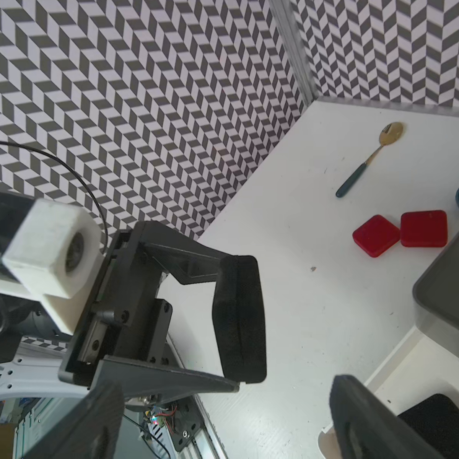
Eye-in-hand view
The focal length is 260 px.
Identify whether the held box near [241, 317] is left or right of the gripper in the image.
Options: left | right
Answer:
right
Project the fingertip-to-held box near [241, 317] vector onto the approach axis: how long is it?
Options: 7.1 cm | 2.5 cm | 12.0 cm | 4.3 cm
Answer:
4.3 cm
